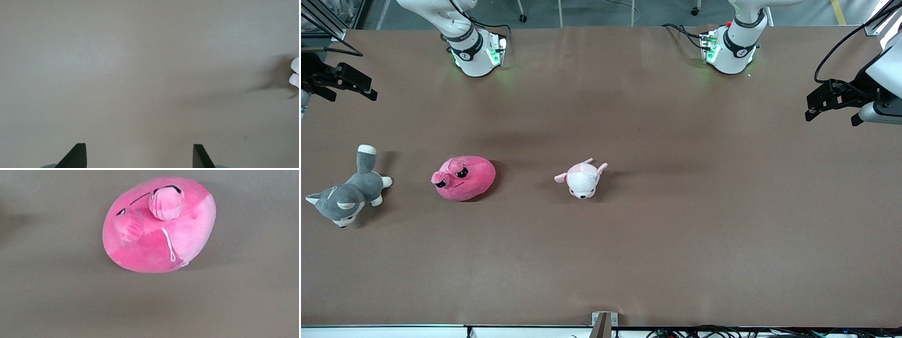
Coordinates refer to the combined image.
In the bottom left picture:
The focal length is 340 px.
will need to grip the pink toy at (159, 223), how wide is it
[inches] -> 6.6in
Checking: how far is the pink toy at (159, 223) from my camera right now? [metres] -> 0.462m
